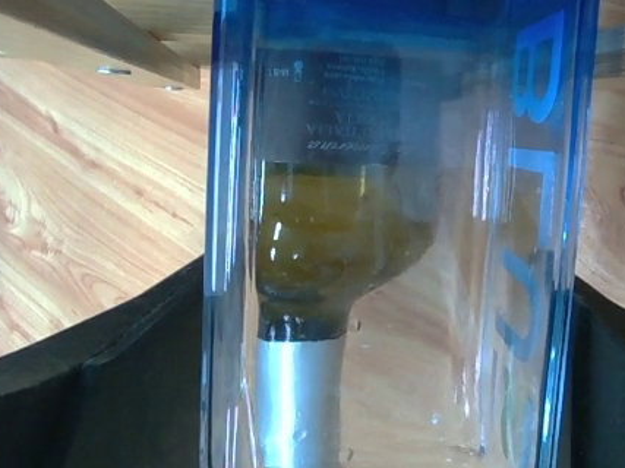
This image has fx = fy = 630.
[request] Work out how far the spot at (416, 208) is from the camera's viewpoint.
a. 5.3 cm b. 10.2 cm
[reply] b
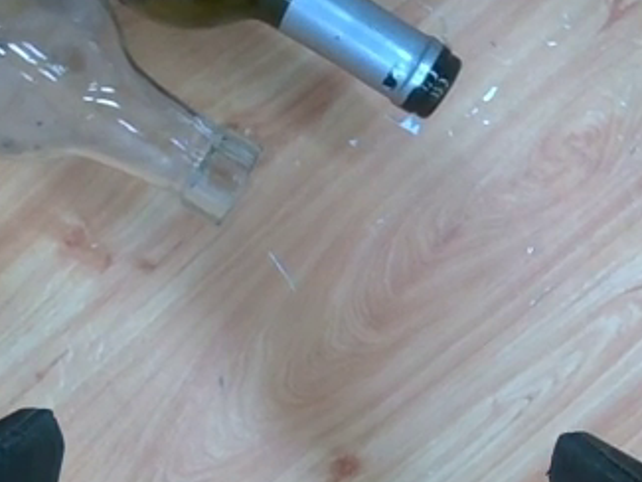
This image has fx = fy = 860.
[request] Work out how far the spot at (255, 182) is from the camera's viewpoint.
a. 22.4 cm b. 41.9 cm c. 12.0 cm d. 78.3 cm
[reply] b
